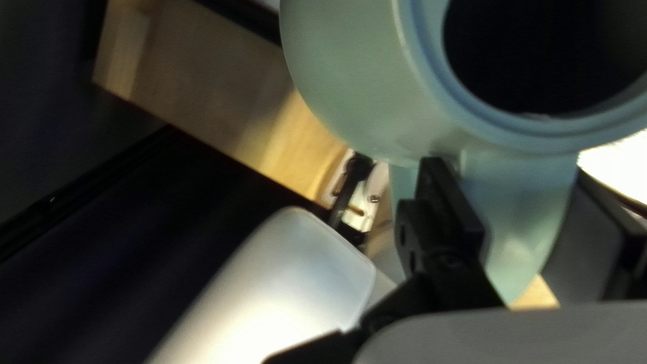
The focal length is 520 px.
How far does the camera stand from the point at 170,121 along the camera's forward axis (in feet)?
1.83

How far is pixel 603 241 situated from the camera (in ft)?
0.40

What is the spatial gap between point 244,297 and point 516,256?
0.14 metres

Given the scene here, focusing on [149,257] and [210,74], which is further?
[149,257]

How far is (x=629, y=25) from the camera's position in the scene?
0.448 ft

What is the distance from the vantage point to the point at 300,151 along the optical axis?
0.54 metres

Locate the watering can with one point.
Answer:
(346, 48)

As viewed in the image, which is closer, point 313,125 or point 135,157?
point 313,125

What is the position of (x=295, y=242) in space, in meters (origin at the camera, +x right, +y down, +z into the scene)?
(-0.014, 0.029, 0.251)

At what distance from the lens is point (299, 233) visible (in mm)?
255

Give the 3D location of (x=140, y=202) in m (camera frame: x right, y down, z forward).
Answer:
(-0.277, 0.031, 0.763)

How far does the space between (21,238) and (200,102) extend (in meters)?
0.30

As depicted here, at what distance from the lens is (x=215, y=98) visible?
53.5 cm

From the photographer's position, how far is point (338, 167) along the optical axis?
0.53 metres

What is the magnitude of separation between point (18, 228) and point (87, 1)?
28.7 cm

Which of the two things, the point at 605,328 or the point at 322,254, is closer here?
the point at 605,328

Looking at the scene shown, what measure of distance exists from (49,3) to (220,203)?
1.382 ft

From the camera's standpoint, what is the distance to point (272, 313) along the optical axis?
241mm
